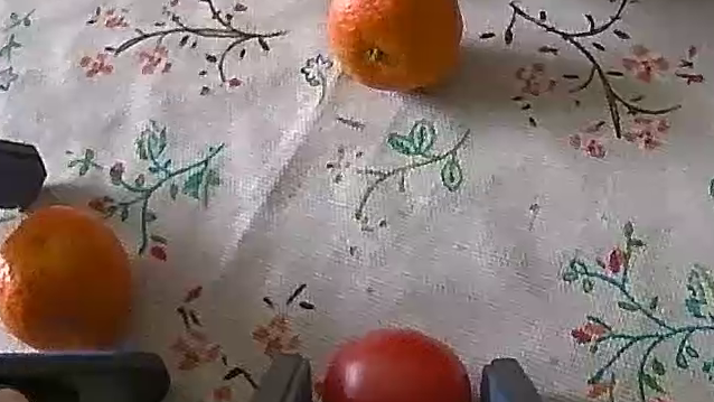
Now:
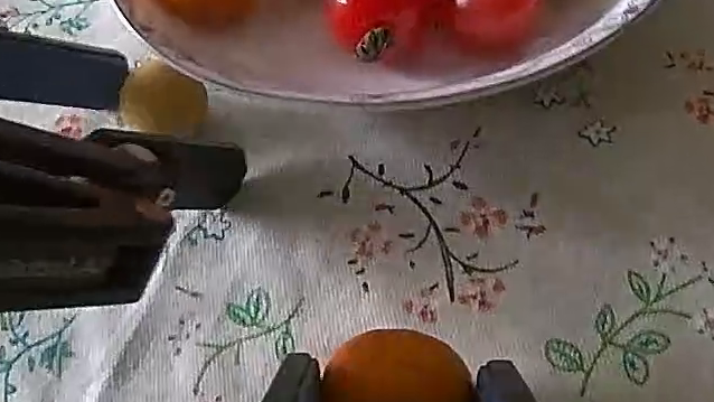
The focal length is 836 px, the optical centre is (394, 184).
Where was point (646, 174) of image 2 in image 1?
out of view
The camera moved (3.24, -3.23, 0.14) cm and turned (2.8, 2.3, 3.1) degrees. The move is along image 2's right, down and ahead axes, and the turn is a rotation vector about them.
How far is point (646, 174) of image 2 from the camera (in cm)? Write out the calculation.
Same point in image 1: out of view, so can't triangulate
Depth ≈ 21.1 cm
